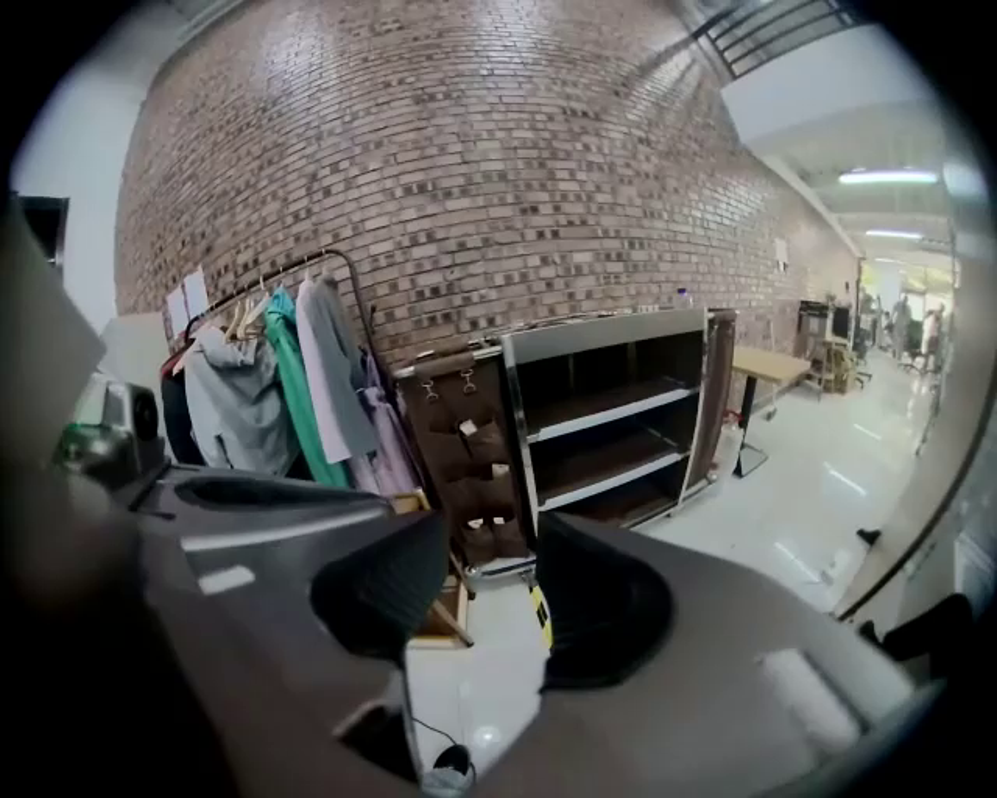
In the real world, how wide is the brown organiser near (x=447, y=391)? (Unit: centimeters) I'd say 26.9 centimeters.
